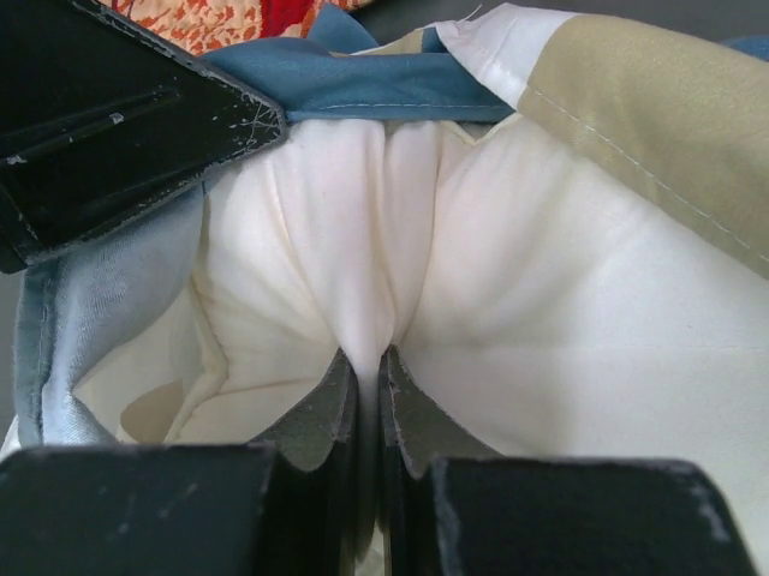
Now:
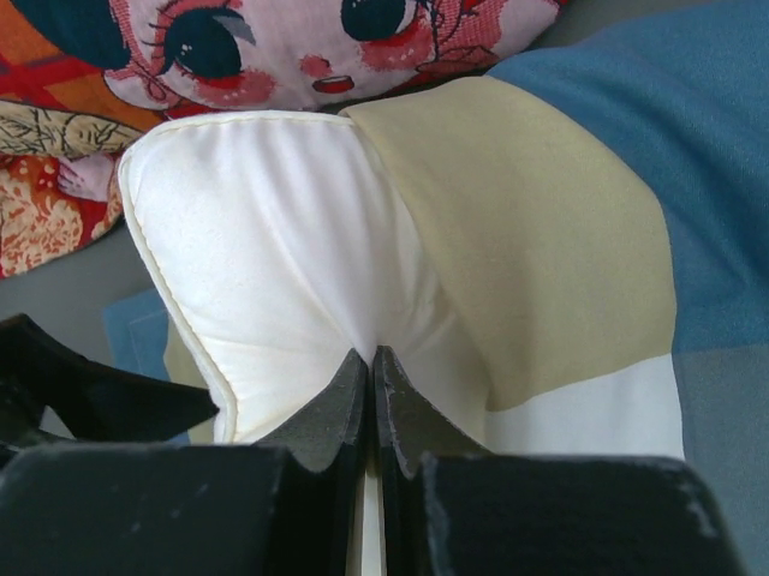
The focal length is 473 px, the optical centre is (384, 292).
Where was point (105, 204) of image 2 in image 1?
[308, 2]
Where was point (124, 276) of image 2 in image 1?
hidden
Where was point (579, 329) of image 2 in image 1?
out of view
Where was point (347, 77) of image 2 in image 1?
out of view
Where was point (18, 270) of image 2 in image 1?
hidden
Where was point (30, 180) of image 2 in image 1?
out of view
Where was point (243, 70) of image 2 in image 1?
out of view
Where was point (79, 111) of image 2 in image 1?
out of view
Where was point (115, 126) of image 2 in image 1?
out of view
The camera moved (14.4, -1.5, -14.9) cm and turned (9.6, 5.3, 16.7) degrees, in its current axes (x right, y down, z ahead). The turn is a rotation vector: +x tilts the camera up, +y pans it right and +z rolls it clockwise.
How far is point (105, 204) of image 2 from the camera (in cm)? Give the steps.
In image 1: (308, 2)
Lens distortion: small
Without the rotation = (308, 2) rotated by (-9.6, -5.3, -16.7) degrees = (205, 132)
Shift in x = 205 - 105 = 100 px
Pixels from centre = 205 - 384 = -179 px
Depth = (focal length * move right - pixels from centre * move ahead) / shift = (473 * 14.4 - (-179) * (-14.9)) / 100 = (6811.2 - 2667.1) / 100 = 4144.1 / 100 = 41.4 cm
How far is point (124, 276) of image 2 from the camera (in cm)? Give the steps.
In image 1: hidden, so can't triangulate
Depth by eye: about 40.0 cm
